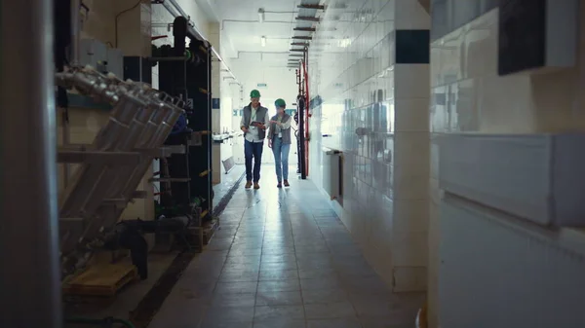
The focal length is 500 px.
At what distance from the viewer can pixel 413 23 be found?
2857mm

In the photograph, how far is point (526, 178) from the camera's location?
1062mm

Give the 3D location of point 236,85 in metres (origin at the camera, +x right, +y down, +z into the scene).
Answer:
(-1.43, -2.01, 12.81)

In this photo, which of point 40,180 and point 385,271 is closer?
point 40,180

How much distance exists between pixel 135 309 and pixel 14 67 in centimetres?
200

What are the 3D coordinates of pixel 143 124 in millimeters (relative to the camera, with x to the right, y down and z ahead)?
(-675, -182, 2283)

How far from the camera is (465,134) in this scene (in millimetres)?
1407

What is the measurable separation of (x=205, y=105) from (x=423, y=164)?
7.28 feet

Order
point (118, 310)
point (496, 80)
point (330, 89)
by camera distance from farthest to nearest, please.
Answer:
point (330, 89)
point (118, 310)
point (496, 80)

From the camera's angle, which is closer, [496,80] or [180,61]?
[496,80]

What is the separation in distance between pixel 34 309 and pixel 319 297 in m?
2.08

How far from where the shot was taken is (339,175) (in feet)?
16.7

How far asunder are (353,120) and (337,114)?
39.7 inches

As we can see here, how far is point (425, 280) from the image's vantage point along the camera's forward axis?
302 centimetres

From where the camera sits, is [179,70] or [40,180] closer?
[40,180]

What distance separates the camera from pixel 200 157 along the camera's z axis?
14.7 ft

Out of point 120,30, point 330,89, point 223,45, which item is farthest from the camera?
point 223,45

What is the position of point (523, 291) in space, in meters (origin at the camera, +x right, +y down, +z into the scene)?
(0.50, 0.28, 1.09)

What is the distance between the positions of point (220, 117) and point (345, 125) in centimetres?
492

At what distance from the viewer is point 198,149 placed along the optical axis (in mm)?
4453

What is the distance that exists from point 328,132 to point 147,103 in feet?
13.7

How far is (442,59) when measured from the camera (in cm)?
200

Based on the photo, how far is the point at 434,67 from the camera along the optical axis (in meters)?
2.10
